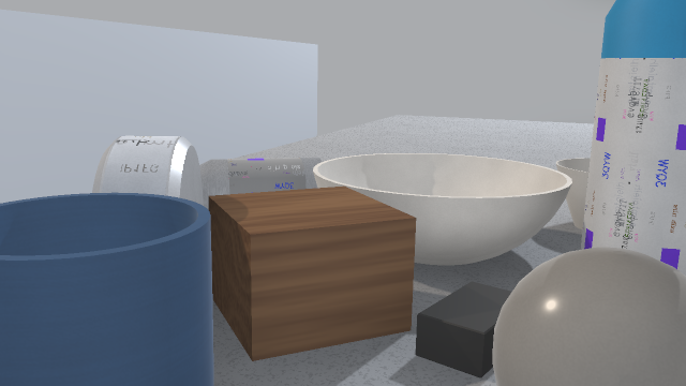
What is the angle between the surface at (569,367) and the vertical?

13°

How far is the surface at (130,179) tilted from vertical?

44°

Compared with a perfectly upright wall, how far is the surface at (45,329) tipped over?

0°

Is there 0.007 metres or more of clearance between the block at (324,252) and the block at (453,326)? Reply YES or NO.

YES

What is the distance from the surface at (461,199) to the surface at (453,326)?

0.091 metres

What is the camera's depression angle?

12°

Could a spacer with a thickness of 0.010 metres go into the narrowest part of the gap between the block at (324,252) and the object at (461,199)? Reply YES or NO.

NO

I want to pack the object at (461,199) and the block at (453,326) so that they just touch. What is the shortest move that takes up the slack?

0.043 metres

